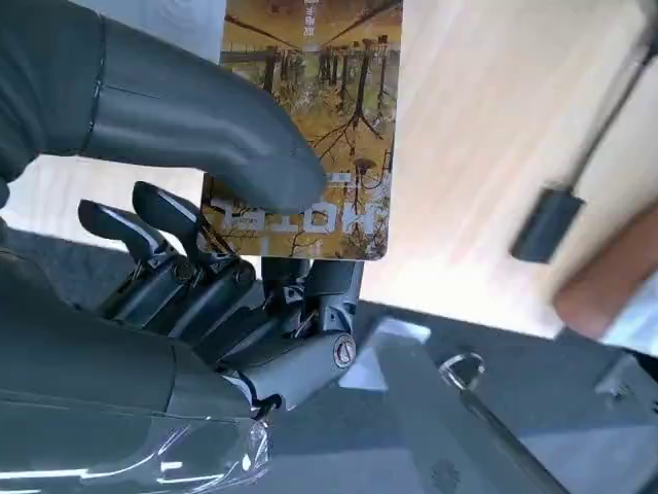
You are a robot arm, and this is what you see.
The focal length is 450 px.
The pale tabletop near (486, 154) lies at roughly 34 cm from the camera.
The card near (315, 114) lies at roughly 12 cm from the camera.
The distance from the camera to pixel (574, 41) is 32 cm.
In the real scene, the card near (315, 114) and the pale tabletop near (486, 154) are separated by 25 cm, point to point.
Taking depth into account, pixel (450, 131) and pixel (392, 26) are 19 cm apart.
Of the two, pixel (451, 133) and pixel (392, 26), the one nearest the camera is pixel (392, 26).
The distance from the camera to pixel (472, 227) comes out to 37 cm.
Between pixel (571, 215) and pixel (450, 131), the one lying at greater depth is pixel (571, 215).
